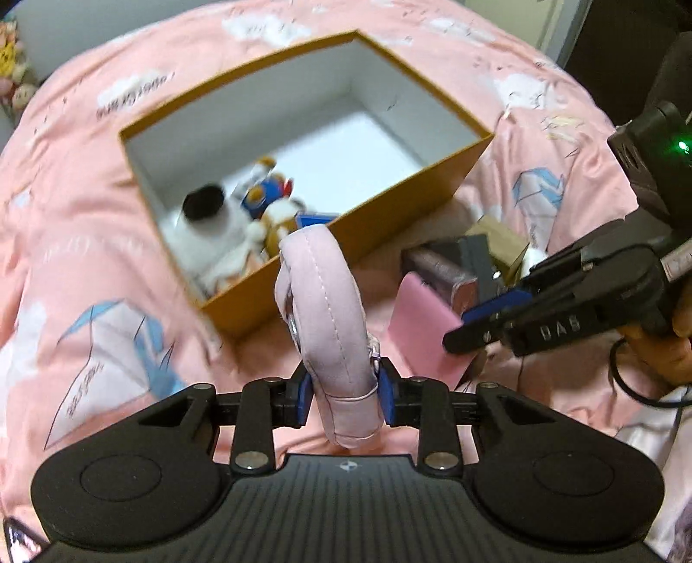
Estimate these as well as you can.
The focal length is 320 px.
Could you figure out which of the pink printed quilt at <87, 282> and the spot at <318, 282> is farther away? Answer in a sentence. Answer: Between the pink printed quilt at <87, 282> and the spot at <318, 282>, the object deeper in the scene is the pink printed quilt at <87, 282>.
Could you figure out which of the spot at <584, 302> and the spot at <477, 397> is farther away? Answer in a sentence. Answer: Between the spot at <584, 302> and the spot at <477, 397>, the object deeper in the scene is the spot at <584, 302>.
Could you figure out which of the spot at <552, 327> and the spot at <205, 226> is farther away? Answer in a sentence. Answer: Between the spot at <552, 327> and the spot at <205, 226>, the object deeper in the scene is the spot at <205, 226>.
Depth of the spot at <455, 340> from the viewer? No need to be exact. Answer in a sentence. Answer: The depth of the spot at <455, 340> is 21 cm.
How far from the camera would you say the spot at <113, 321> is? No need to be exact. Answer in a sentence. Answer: The spot at <113, 321> lies at roughly 19 cm from the camera.
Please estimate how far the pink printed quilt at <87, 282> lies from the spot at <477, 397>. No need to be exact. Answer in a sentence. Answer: distance from the pink printed quilt at <87, 282> to the spot at <477, 397> is roughly 27 cm
